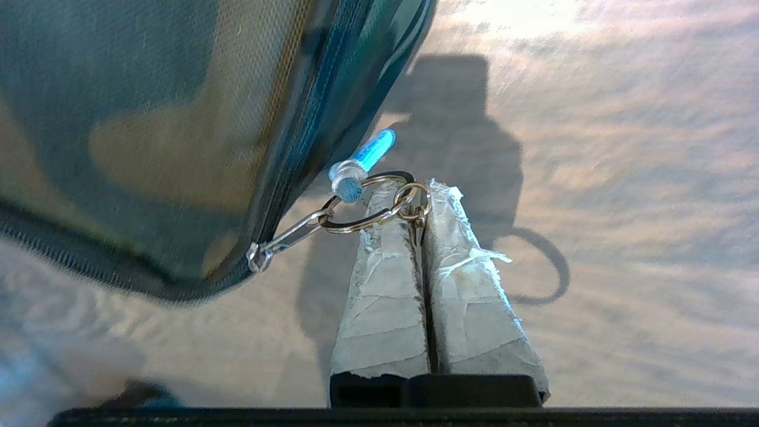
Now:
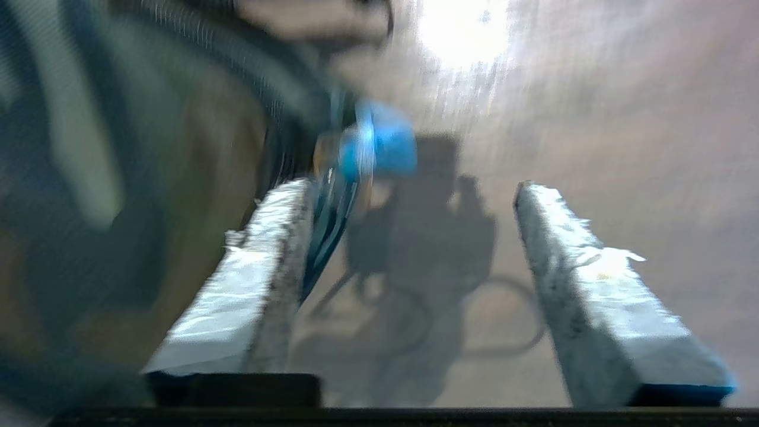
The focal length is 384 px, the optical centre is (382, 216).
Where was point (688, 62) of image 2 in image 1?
out of view
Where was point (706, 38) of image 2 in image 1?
out of view
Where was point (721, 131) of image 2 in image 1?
out of view
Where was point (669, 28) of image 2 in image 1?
out of view
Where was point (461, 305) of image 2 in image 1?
[524, 175]
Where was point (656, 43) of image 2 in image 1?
out of view
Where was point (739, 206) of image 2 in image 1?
out of view
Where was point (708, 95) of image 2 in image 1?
out of view
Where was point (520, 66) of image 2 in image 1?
out of view
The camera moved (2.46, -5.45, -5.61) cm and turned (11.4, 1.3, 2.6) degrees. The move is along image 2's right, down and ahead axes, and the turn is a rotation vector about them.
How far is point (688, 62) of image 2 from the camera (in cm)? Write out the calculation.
In image 1: out of view, so can't triangulate
Depth by eye ≈ 24.8 cm
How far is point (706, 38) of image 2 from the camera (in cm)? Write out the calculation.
In image 1: out of view, so can't triangulate
Depth by eye ≈ 24.3 cm
